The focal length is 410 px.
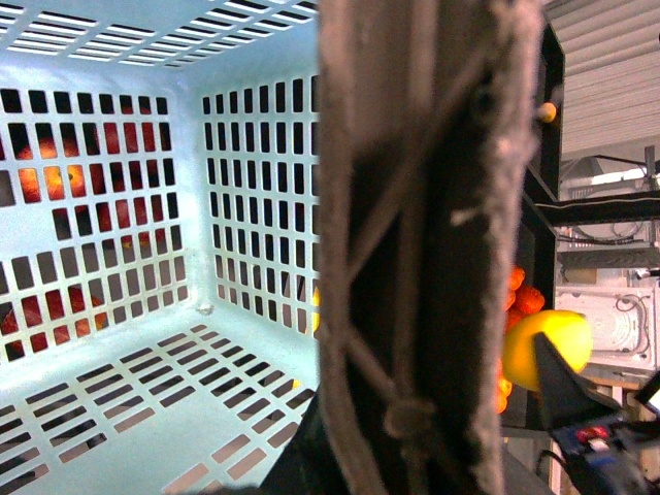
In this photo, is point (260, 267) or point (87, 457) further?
point (260, 267)

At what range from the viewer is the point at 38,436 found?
24.0 cm

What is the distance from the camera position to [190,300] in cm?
35.5

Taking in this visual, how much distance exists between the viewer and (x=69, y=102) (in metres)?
0.258

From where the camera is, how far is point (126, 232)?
0.984 feet

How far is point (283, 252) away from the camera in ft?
1.007

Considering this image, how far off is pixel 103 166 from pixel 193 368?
0.154 metres

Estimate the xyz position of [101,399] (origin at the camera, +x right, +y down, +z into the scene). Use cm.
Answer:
(-17.6, 11.3, 31.4)

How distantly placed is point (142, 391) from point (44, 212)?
13.3 cm

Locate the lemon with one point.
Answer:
(571,335)

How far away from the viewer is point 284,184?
0.300m

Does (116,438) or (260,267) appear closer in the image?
(116,438)

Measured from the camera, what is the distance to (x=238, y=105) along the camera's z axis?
290 mm

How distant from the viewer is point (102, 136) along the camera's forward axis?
0.265 metres

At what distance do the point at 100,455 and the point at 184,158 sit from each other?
0.209 metres

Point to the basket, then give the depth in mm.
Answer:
(124, 341), 314 mm

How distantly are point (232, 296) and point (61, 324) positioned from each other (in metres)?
0.136

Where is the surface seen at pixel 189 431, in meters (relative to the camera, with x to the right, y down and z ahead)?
(-0.086, 0.109, 0.251)
